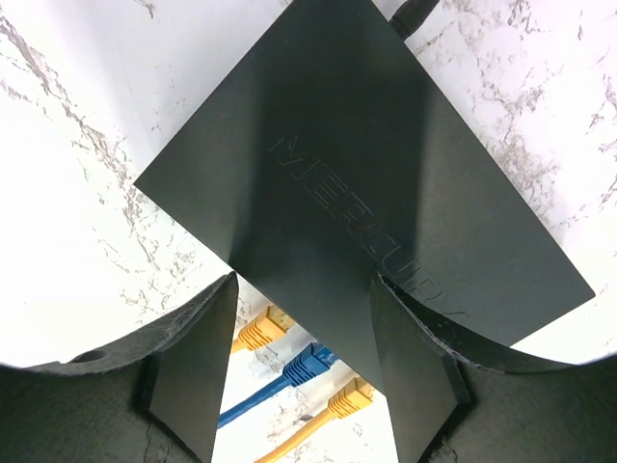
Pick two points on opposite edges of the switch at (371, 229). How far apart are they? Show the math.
True size: about 9.9 cm
Edges: (293, 318), (465, 123)
Size in pixels = sqrt((465 - 293)^2 + (318 - 123)^2) = 260 px
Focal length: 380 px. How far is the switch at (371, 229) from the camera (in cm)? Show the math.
Depth = focal length * true size / size in pixels = 380 * 9.9 / 260 = 14.5 cm
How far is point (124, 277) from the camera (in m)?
0.18
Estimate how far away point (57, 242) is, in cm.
17.6
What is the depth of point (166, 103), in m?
0.15
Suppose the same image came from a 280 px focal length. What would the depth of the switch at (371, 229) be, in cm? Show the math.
Depth = focal length * true size / size in pixels = 280 * 9.9 / 260 = 10.7 cm
